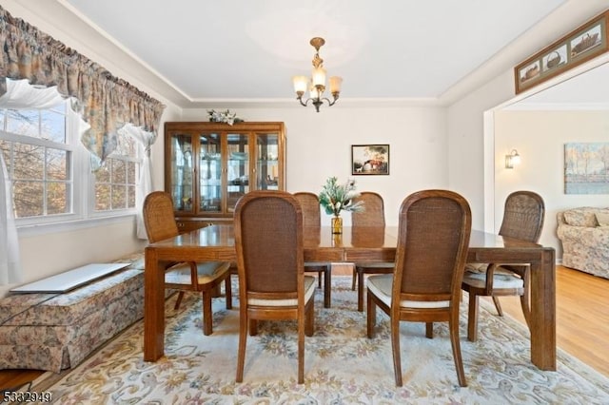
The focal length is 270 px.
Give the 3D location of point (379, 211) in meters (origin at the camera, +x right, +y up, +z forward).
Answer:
(0.79, -0.10, 2.84)

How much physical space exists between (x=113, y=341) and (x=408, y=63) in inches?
136

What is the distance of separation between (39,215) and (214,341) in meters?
1.63

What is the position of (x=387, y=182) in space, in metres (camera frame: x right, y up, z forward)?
(1.28, 0.31, 4.14)

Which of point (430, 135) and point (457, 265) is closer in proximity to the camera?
point (457, 265)

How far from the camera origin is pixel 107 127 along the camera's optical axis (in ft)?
8.13

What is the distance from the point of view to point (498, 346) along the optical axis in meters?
1.82

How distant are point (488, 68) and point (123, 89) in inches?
149

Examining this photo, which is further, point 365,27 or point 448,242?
point 365,27

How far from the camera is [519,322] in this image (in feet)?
7.04

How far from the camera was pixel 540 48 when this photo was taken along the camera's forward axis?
242 cm

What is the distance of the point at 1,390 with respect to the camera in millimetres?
1414

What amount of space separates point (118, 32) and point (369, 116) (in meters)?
3.15

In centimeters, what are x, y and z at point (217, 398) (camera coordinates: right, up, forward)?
(-43, -98, 134)

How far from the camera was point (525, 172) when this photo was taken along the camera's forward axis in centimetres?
399

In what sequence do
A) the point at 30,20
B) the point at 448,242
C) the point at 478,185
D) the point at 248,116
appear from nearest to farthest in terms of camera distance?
the point at 448,242
the point at 30,20
the point at 478,185
the point at 248,116

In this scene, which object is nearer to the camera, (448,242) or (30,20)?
(448,242)

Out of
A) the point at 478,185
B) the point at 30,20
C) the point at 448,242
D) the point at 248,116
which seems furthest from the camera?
the point at 248,116

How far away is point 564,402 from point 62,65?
12.2 ft

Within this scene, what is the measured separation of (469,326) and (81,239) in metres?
3.18

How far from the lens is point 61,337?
1.55m

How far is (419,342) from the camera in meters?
1.87

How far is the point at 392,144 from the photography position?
4.12 metres
